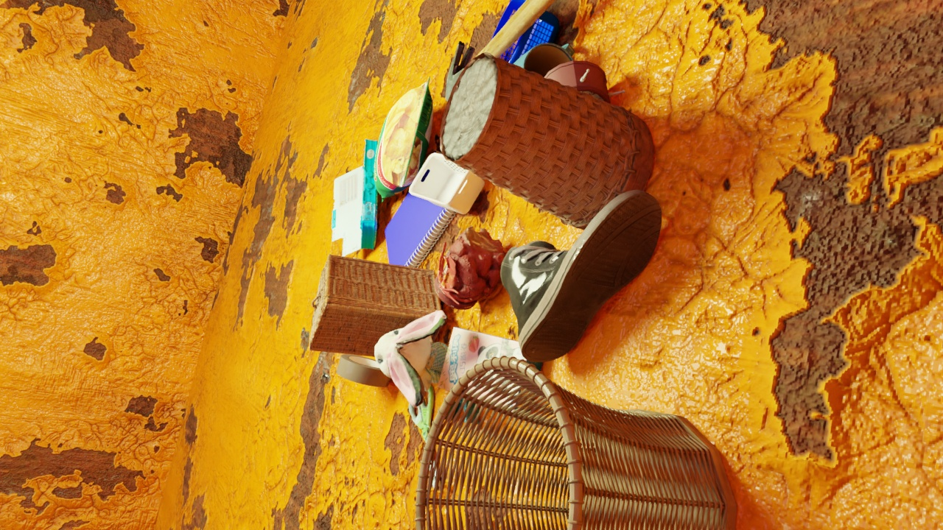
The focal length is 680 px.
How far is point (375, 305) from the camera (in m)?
1.016
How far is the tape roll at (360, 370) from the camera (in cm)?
117.8
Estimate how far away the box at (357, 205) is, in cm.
144.6
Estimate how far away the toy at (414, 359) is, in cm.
97.0
